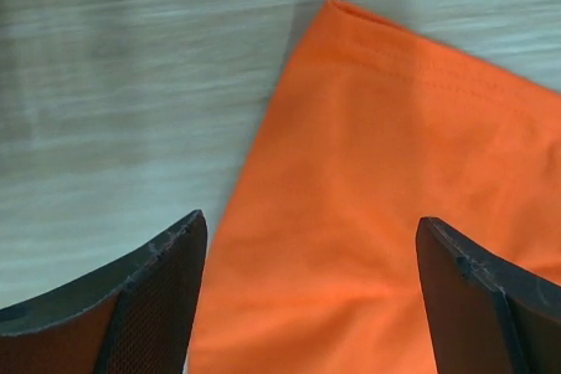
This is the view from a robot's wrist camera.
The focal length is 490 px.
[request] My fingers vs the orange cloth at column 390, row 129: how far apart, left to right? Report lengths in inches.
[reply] 1.2 inches right
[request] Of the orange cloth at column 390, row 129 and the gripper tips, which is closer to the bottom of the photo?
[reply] the gripper tips
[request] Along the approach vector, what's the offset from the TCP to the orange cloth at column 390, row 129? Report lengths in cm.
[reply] 5.6 centimeters
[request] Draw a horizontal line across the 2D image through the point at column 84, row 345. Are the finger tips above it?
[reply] yes
